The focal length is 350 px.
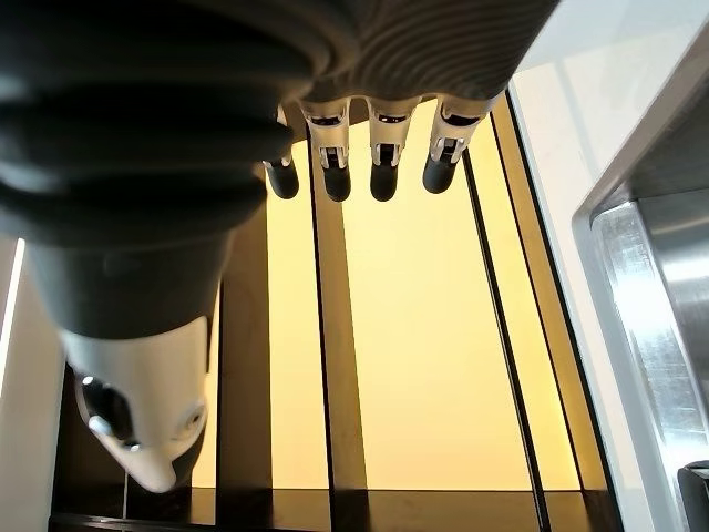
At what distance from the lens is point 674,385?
0.833ft

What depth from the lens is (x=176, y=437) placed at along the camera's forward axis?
0.09m

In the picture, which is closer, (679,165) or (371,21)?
(371,21)

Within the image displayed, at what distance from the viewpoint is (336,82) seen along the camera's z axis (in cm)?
8.9

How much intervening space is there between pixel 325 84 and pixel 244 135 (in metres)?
0.04

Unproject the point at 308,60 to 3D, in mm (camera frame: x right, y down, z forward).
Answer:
(-5, -36, 56)

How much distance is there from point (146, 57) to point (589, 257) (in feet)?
1.16

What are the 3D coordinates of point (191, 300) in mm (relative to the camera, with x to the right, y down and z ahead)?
(-29, 4, 68)

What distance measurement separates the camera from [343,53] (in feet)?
0.20

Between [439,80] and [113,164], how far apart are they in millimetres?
75

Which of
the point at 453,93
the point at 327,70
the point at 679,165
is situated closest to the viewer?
the point at 327,70

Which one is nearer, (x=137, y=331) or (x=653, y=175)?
(x=137, y=331)

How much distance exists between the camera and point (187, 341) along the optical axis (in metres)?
0.07

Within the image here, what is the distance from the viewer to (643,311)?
0.885ft

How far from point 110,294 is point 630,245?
13.76 inches

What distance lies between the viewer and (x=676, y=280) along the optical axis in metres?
0.26

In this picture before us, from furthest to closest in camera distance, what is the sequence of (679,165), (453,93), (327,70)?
(679,165), (453,93), (327,70)

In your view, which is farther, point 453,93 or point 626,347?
point 626,347

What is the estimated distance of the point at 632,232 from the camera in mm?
278

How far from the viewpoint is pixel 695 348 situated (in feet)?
0.82

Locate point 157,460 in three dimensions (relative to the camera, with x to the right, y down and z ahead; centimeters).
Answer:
(-4.4, 4.4, 8.6)

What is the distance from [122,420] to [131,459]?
0.01m

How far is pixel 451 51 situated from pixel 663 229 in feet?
0.97
